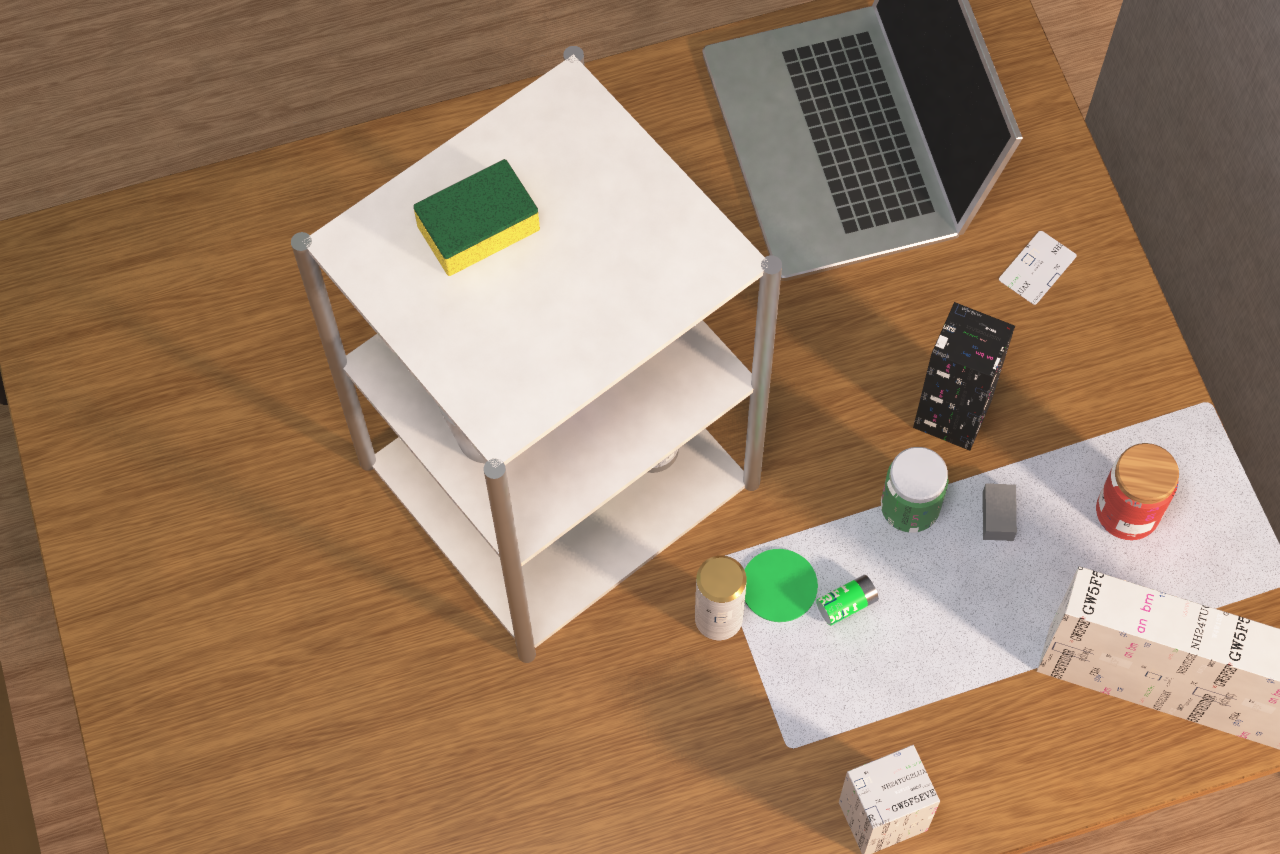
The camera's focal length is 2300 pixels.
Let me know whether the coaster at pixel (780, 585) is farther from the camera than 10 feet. No
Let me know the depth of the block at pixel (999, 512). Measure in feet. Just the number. 8.4
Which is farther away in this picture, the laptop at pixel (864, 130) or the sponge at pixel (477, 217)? laptop
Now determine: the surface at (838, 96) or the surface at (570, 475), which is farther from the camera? surface at (838, 96)
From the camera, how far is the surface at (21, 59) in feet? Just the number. 12.2
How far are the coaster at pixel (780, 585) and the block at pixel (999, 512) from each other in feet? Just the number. 0.8
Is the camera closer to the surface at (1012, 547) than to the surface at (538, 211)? No
